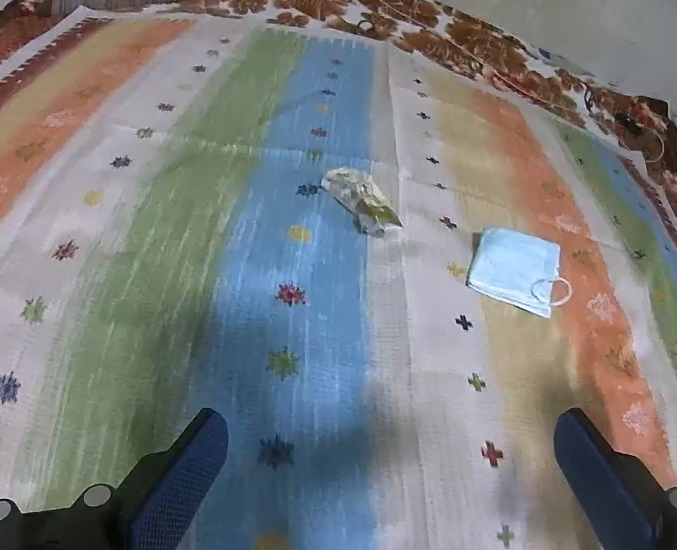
Input: Range to the point at column 664, row 156?
[a] 38 centimeters [b] 81 centimeters
Output: [b]
Input: i need the depth for the point at column 336, row 38
[a] 67 centimeters [b] 144 centimeters
Output: [a]
Input: Which is more close to camera, the point at column 672, row 485 or the point at column 654, row 237?
[a] the point at column 654, row 237 [b] the point at column 672, row 485
Output: [b]
Input: Identify the one closer to the camera: the point at column 289, row 400 or the point at column 226, row 546.
[a] the point at column 226, row 546 [b] the point at column 289, row 400
Output: [a]
Input: Is the point at column 605, row 409 nearer than 60 centimeters to the camera or not?
[a] Yes [b] No
Output: [a]
Input: How far do you reckon the point at column 664, row 156 is from the point at column 654, row 237?
[a] 31 centimeters [b] 51 centimeters [c] 84 centimeters [d] 140 centimeters
Output: [b]
